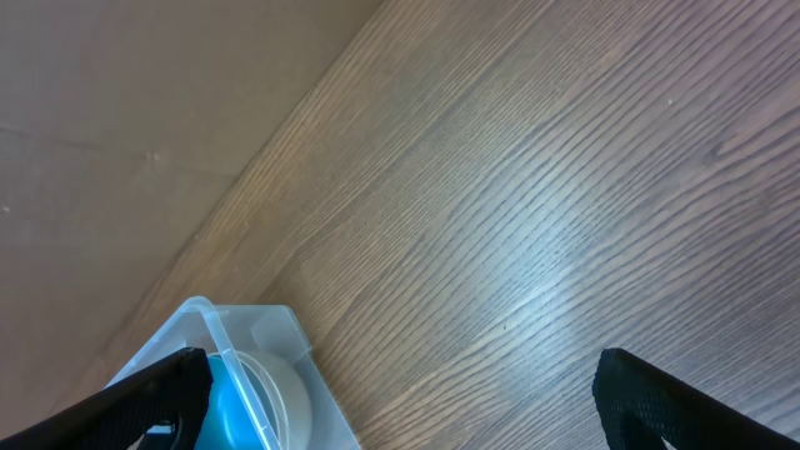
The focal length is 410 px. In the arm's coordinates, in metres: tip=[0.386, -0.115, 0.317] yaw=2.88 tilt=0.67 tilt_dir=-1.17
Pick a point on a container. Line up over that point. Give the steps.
Container: at (251, 333)
Spot straight below the gripper: (546, 285)
Error right in the picture ≈ -0.333 m
Error up in the picture ≈ -0.067 m
Picture right, in the arm's axes = (cos(yaw), sin(yaw)) = (cos(2.88), sin(2.88)) = (-0.966, 0.259)
Picture up, in the arm's axes = (-sin(yaw), cos(yaw)) = (-0.259, -0.966)
Move = error right * picture right + error up * picture up = -0.333 * (-0.966, 0.259) + (-0.067) * (-0.259, -0.966) = (0.339, -0.022) m
Goal = tip + move = (0.386, -0.115) + (0.339, -0.022) = (0.725, -0.137) m
Distance to move = sqrt(0.339^2 + (-0.022)^2) = 0.340 m
Lined up before moving (within 0.02 m)? 0.340 >= 0.02, so no
